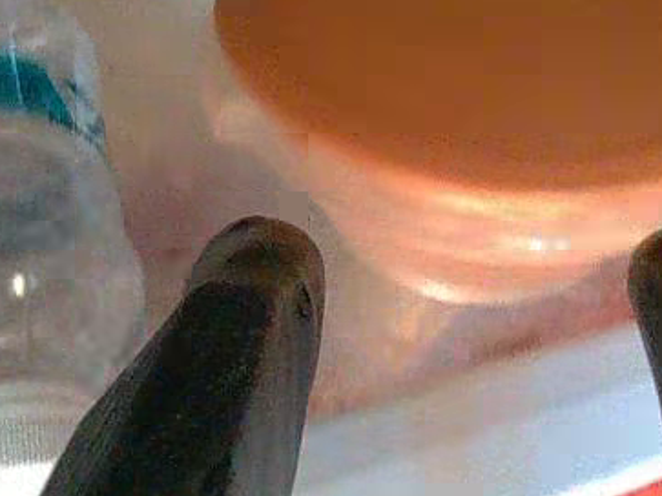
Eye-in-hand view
Quick one: depth of the point at (93, 356)?
A. 75 mm B. 148 mm
-> B
Does the point at (15, 475) fall at a range of less than 90 mm from the camera?
A. Yes B. No
-> B
how far is the point at (113, 349) from the point at (15, 351) in real life
A. 18 mm B. 151 mm C. 74 mm D. 37 mm
-> A
What distance is the point at (544, 438) from the camera at?
A. 367 mm B. 168 mm
-> B
What's the range from the camera to the point at (232, 391)?
A. 202 mm B. 65 mm C. 115 mm
-> B
What's the distance to the point at (15, 351) from the camera position?
A. 297 mm B. 627 mm C. 140 mm D. 66 mm
-> C
i need the depth for the point at (217, 380)
A. 45 mm B. 66 mm
-> B
What's the range from the camera to the point at (113, 349)?
A. 152 mm B. 224 mm
-> A
